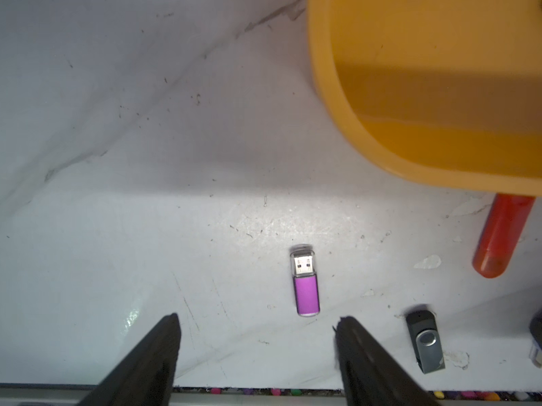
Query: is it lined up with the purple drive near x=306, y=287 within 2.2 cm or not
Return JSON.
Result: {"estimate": false}
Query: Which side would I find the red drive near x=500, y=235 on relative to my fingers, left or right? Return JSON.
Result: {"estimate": "right"}
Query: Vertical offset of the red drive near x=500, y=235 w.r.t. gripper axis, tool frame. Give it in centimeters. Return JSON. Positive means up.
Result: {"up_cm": 0.5}
